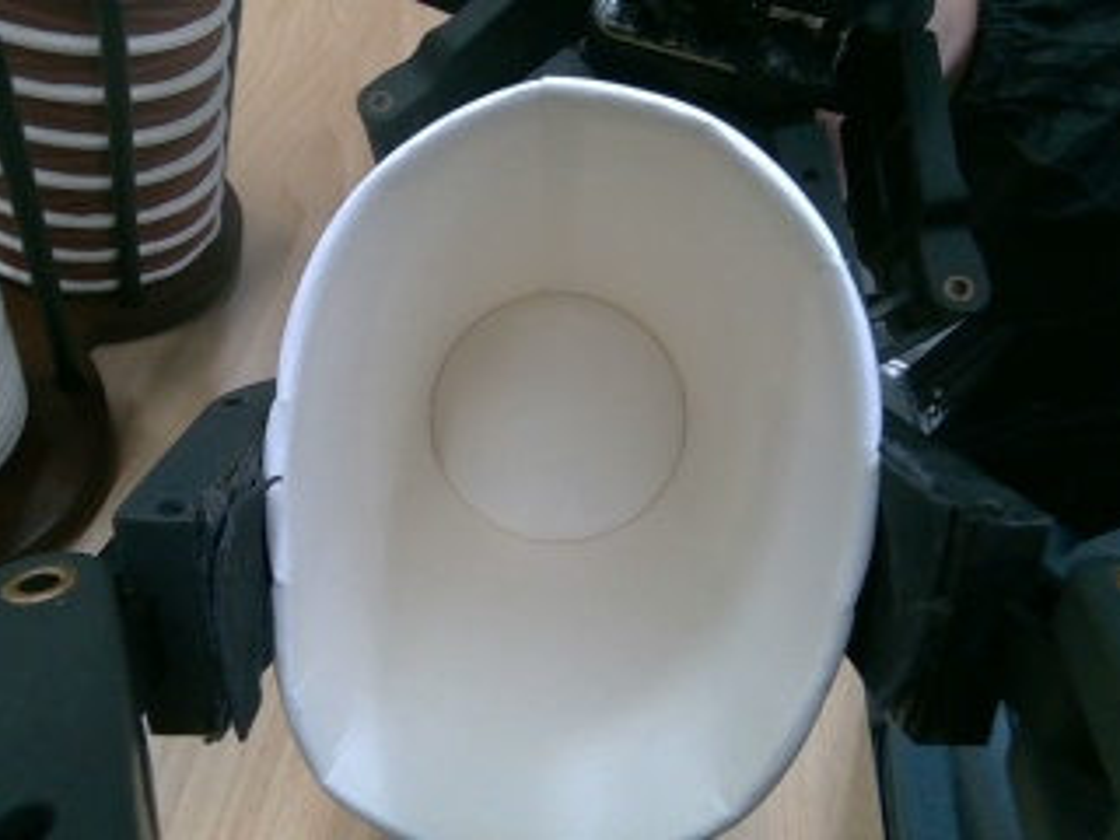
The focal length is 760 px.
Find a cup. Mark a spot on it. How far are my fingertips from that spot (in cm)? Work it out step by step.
Where the fingertips would meet: at (527, 463), depth ≈ 11.2 cm
Cup: at (558, 435), depth ≈ 13.6 cm
Forward = object depth − fingertip depth = 13.6 − 11.2 = 2.4 cm
Right of the fingertips ≈ 0.8 cm
Down from the fingertips ≈ -0.3 cm
Total distance = √(forward² + right² + down²) = √(2.4² + 0.8² + (-0.3)²) = 2.5 cm
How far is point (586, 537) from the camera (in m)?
0.137
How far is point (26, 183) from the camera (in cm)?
17.0
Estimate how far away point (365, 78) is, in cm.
38.8
